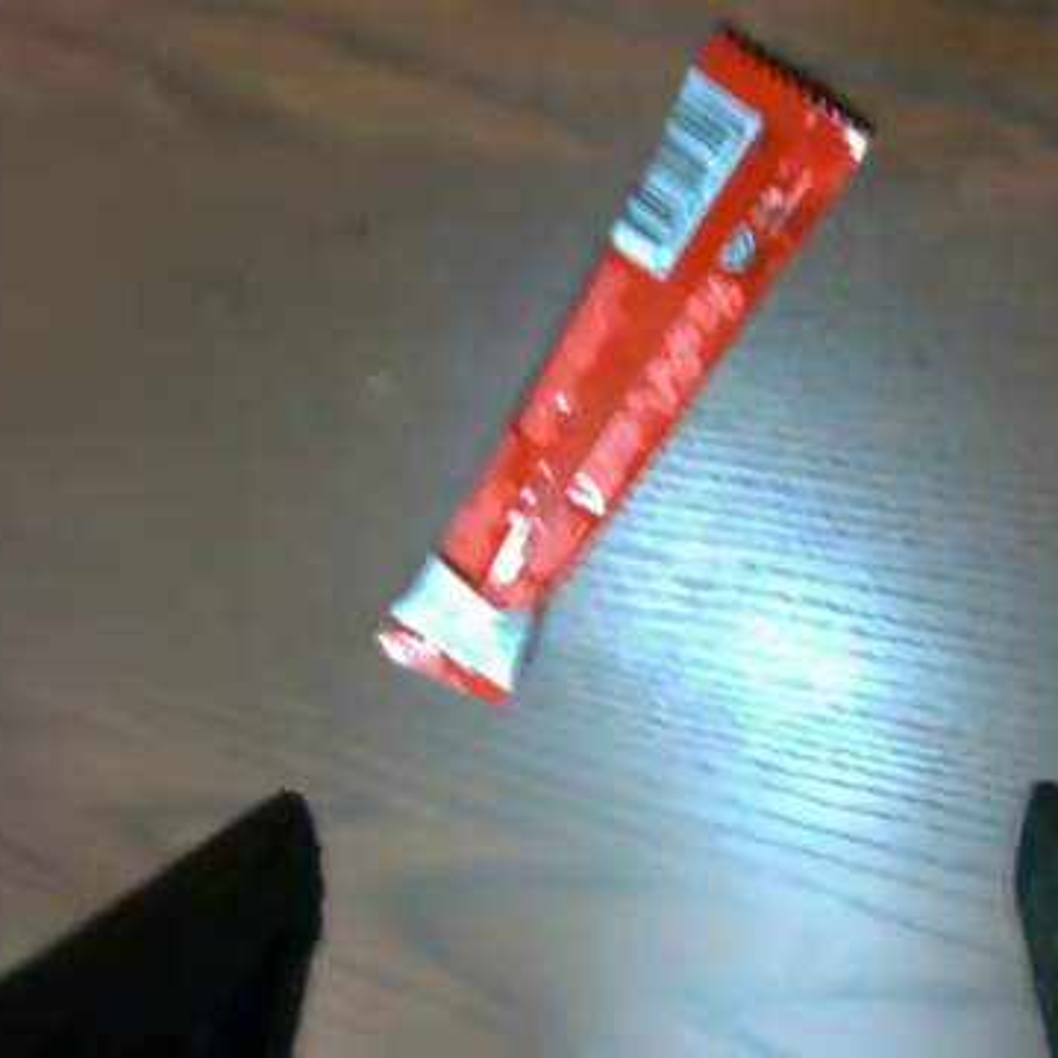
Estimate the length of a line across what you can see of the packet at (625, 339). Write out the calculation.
Real span ≈ 15.9 cm
Opposite edges: (408, 667), (805, 70)
Span in the image = √((805 − 408)² + (667 − 70)²) = 717 px
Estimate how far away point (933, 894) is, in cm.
23.0
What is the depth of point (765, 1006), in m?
0.26
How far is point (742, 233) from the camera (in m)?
0.17
